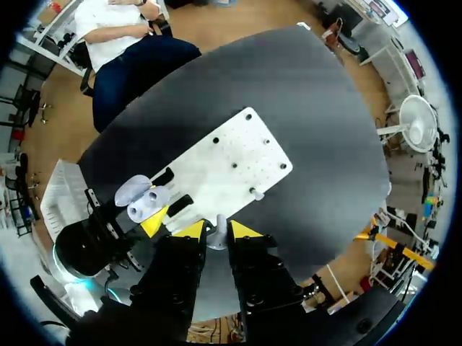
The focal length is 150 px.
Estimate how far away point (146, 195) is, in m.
0.137
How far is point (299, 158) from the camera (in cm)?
30.4
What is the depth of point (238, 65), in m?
0.295
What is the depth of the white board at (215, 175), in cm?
30.4
